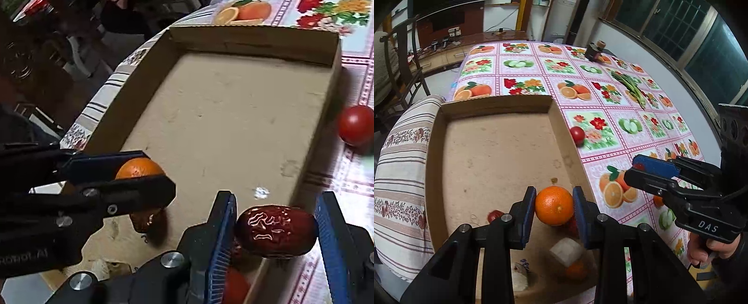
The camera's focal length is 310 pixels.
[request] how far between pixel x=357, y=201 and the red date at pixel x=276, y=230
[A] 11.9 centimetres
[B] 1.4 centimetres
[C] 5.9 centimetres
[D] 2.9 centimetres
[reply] [A]
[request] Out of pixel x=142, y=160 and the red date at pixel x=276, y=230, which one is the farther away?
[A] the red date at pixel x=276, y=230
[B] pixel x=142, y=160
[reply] [B]
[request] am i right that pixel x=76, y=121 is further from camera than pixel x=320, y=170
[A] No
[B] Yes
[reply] [B]
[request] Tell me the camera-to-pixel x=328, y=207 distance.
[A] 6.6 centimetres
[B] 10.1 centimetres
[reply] [B]
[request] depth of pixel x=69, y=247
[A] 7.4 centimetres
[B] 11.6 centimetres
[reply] [B]
